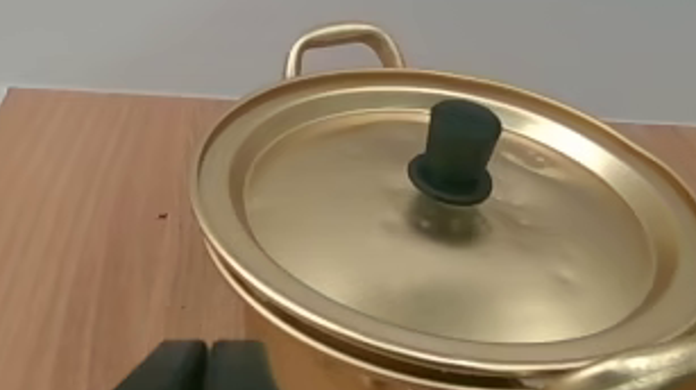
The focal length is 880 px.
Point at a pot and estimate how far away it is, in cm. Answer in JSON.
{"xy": [468, 273], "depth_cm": 25.3}
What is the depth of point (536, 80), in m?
0.493
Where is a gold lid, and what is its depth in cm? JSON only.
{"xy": [590, 257], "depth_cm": 26.9}
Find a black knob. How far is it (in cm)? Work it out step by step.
Pixel: (463, 128)
Edge pixels: (441, 201), (479, 104)
Span in the image = √((479 − 441)² + (201 − 104)²) = 104 px
Actual span ≈ 3.3 cm
Depth = focal length × actual span ÷ span in the image = 880 × 3.3 ÷ 104 = 27.9 cm
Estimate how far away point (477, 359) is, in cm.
21.9
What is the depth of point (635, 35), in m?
0.478
